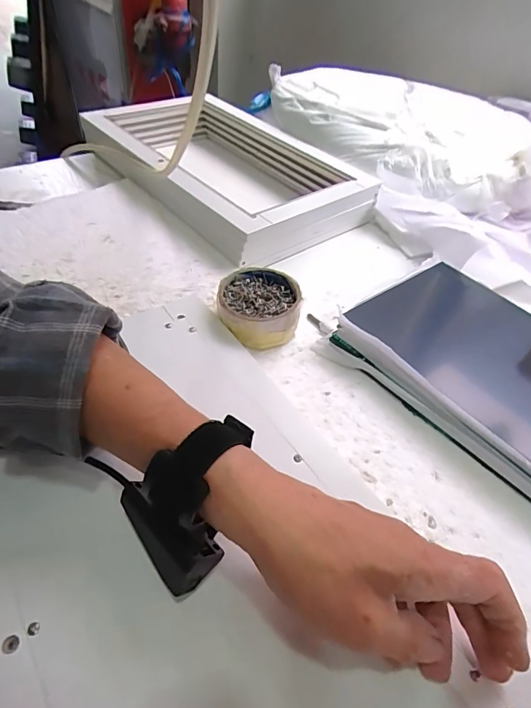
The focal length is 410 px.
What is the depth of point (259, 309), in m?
0.412
